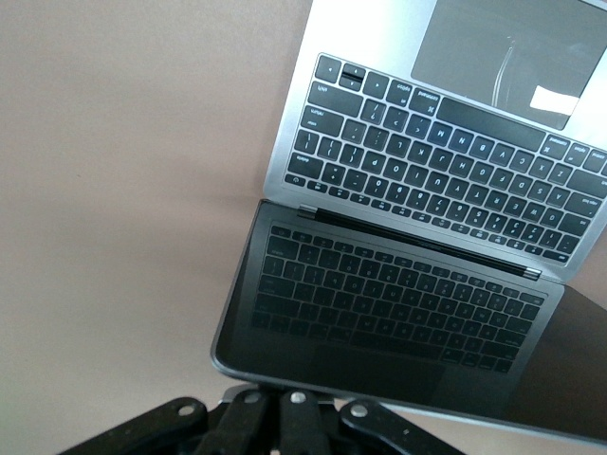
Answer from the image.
measured distance the screen located at (x=398, y=302) to the spot at (x=331, y=143): 14 centimetres
est. distance the spot at (x=303, y=405) to the spot at (x=577, y=154): 32 centimetres
